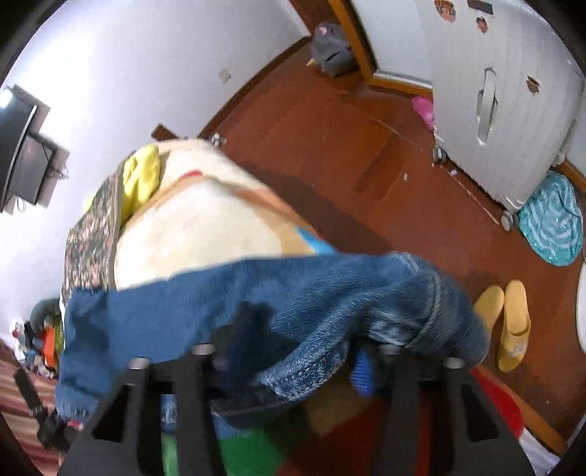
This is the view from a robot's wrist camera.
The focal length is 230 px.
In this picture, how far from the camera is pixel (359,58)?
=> 28.1 inches
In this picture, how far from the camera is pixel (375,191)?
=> 29.2 inches
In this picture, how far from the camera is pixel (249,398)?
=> 2.9 inches
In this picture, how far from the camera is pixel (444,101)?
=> 16.0 inches
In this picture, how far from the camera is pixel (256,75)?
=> 53.9 inches
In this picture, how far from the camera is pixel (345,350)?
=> 3.2 inches
